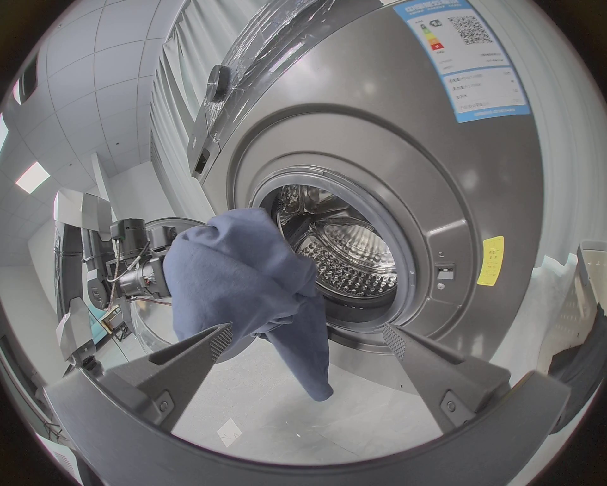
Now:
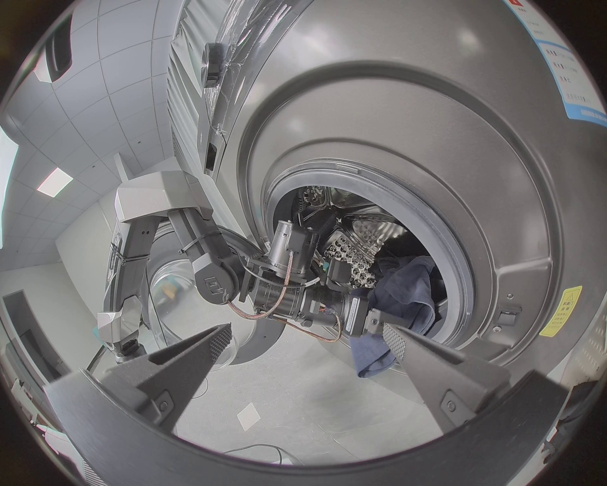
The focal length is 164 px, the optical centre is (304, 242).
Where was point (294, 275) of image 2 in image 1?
moved
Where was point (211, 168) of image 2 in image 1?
[199, 171]
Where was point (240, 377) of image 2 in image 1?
[219, 383]
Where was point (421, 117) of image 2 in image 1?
[361, 138]
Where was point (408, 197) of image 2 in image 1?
[356, 189]
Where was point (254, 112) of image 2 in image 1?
[249, 128]
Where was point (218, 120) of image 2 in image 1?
[217, 129]
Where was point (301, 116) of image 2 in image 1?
[286, 135]
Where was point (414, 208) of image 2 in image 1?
[360, 196]
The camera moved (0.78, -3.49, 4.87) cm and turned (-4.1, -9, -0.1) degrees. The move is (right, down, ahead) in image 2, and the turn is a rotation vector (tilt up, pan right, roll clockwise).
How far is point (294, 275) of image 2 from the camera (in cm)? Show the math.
In image 1: it moved, so can't triangulate
Depth ≈ 20.1 cm
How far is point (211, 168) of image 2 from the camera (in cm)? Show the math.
In image 1: (199, 171)
Lens distortion: too large to triangulate
Depth ≈ 33.4 cm
